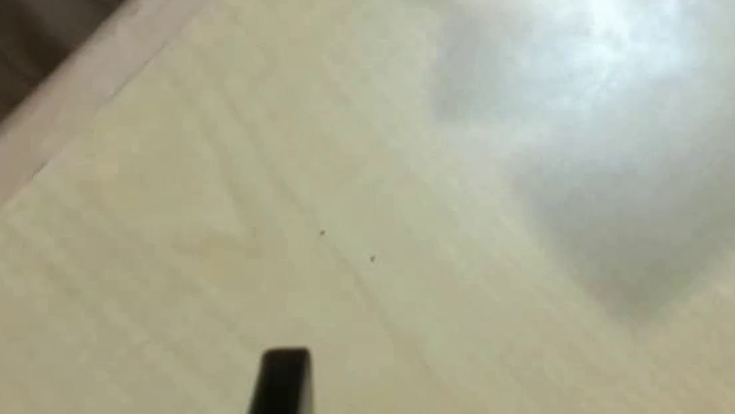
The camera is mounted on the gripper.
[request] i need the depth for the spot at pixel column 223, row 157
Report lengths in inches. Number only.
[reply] 13.6
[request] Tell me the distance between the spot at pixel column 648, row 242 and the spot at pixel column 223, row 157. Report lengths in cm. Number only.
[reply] 15.8
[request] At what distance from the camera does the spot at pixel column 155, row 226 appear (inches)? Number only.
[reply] 13.3
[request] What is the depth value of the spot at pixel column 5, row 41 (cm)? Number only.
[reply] 112.0
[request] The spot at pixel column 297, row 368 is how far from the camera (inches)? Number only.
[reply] 5.8
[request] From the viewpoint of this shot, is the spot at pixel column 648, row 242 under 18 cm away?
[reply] No.
